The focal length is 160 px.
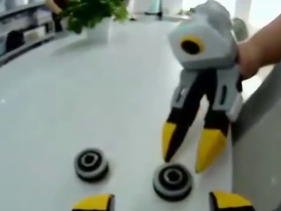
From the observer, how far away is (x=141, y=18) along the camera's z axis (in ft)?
6.010

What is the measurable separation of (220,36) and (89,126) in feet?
0.734

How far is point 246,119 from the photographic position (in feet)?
0.775

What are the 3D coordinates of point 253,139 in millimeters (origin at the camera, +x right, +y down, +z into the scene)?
(187, 55, 217)

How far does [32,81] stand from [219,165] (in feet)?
1.783

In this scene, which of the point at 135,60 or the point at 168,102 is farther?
the point at 135,60

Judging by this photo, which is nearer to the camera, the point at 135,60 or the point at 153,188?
the point at 153,188

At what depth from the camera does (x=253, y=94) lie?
0.228 m

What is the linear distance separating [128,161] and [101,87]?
21.1 cm

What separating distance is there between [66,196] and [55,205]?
0.73 inches

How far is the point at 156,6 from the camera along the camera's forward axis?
1.808m

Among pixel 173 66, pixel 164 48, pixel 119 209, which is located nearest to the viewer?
pixel 119 209

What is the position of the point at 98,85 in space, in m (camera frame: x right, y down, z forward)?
(-0.097, -0.048, 0.369)

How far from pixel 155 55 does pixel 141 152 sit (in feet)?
1.371

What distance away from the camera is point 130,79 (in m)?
0.386

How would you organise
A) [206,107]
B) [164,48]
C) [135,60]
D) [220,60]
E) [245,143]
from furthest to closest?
1. [164,48]
2. [135,60]
3. [206,107]
4. [245,143]
5. [220,60]

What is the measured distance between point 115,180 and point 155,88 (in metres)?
0.222

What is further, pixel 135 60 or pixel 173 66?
pixel 135 60

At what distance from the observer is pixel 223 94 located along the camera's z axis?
0.164m

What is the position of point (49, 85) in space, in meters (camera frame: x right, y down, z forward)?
(-0.255, -0.060, 0.396)

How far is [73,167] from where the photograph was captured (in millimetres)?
187

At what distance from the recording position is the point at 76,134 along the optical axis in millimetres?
238

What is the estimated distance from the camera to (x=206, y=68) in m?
0.192
